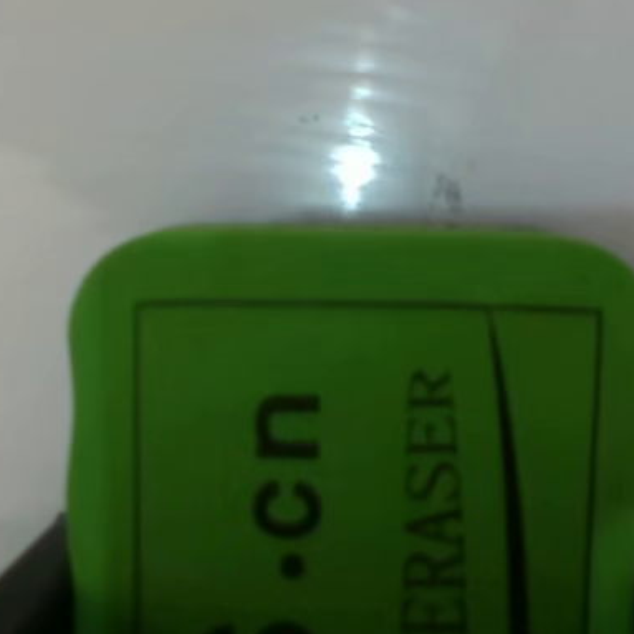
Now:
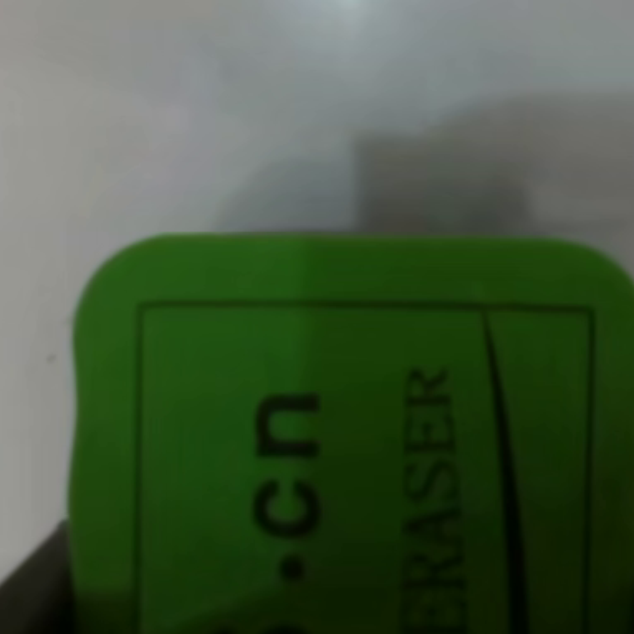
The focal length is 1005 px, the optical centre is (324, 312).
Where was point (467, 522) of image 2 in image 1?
moved
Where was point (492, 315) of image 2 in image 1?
moved
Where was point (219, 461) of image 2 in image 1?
moved
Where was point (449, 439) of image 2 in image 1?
moved
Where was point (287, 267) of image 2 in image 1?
moved
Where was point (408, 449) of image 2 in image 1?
moved
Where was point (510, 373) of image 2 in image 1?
moved
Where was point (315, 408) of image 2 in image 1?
moved
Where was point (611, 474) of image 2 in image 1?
moved
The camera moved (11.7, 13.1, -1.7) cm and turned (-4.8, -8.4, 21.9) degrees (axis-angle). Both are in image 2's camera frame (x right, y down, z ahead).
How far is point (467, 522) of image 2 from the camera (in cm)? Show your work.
Match in image 1: it moved, so can't triangulate
Depth ≈ 9.4 cm
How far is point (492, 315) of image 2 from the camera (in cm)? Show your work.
Match in image 1: it moved, so can't triangulate
Depth ≈ 9.4 cm
